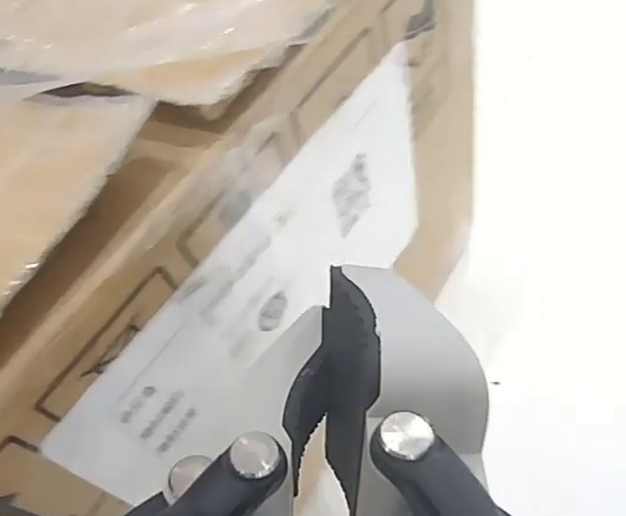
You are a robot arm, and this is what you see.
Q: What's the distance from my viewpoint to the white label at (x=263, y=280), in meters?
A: around 0.138 meters
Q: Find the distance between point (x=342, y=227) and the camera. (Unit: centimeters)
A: around 16.0 centimeters
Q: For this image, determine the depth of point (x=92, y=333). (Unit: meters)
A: around 0.100 meters
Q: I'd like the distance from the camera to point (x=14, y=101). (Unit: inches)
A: around 5.0 inches
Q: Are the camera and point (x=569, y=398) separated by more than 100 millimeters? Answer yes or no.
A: yes
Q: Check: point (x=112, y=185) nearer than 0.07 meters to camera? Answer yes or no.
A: no
